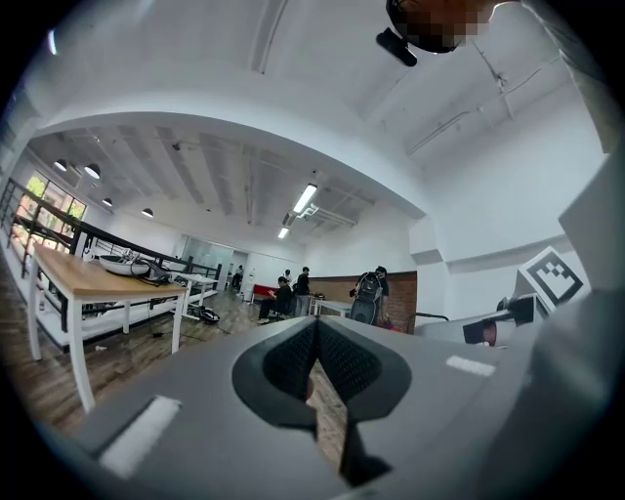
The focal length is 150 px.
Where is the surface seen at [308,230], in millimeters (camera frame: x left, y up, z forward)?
(734, 1756, 16273)

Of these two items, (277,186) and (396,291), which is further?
(277,186)

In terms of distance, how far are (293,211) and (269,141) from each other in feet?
24.437

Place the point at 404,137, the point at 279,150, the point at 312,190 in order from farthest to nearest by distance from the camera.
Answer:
the point at 312,190 → the point at 404,137 → the point at 279,150

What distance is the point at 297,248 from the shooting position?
18596mm

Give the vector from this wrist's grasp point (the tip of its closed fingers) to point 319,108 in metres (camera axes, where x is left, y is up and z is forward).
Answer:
(-0.165, 4.788, 3.881)

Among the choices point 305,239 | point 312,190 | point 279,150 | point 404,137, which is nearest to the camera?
point 279,150

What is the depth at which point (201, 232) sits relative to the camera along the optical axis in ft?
48.525

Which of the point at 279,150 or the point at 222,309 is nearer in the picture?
the point at 279,150

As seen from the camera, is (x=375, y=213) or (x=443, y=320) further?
(x=375, y=213)

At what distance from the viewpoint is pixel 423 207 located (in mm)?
5233

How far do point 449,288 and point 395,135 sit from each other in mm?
6964

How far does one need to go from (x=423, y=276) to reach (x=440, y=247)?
4.721 ft

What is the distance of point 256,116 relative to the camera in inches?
121.42

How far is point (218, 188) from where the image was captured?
11713 millimetres

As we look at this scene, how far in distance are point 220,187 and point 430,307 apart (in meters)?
16.941

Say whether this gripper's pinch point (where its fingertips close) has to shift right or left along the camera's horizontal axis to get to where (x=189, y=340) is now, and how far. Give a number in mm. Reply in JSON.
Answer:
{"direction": "left", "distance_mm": 4686}

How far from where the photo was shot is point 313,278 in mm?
15855

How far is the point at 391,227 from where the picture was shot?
791.4 centimetres

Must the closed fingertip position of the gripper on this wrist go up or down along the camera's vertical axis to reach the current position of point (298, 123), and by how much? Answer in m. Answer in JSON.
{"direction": "up", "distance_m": 3.623}

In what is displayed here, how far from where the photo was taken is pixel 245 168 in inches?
346.70

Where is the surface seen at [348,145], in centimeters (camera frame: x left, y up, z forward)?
(-106.5, 325.7, 413.7)

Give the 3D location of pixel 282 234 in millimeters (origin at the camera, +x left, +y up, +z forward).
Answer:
(3606, 1347, 16425)

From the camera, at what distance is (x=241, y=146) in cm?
694.8

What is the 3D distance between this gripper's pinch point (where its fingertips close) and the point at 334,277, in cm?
1259.9

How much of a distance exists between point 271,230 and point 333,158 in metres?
15.119

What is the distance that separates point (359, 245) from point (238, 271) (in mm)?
14031
